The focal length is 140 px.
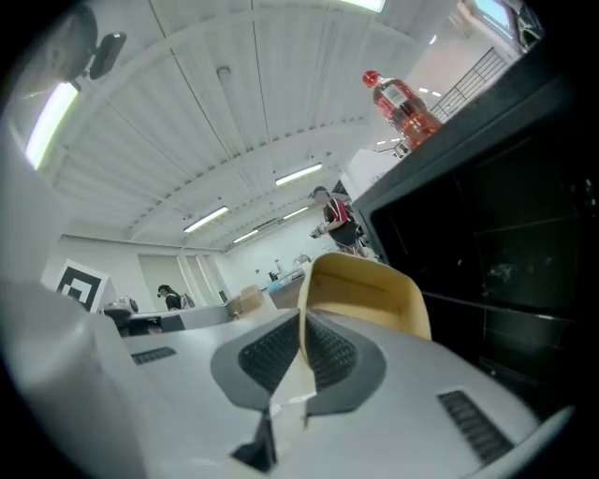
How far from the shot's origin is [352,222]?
154.0cm

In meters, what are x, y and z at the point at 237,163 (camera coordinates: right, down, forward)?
(-0.957, -1.139, 1.831)

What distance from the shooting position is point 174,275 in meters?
2.883

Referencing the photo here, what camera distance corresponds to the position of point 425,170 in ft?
0.293

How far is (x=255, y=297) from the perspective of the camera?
3.769 m

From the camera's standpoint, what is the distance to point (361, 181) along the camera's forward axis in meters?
3.412

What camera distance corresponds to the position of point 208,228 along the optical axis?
3286 millimetres

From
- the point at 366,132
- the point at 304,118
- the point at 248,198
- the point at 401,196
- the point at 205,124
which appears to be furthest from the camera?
the point at 248,198

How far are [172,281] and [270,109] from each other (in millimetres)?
4098

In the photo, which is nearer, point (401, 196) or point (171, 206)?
point (401, 196)

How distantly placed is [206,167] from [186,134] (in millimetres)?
646

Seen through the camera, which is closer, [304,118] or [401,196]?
[401,196]

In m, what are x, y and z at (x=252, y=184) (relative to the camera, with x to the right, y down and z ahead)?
(-1.041, -1.161, 2.745)

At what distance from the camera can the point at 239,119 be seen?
1.265 meters

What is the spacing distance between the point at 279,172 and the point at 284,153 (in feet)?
1.796

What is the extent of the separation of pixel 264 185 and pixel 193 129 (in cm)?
199.4

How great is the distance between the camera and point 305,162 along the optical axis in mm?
2887
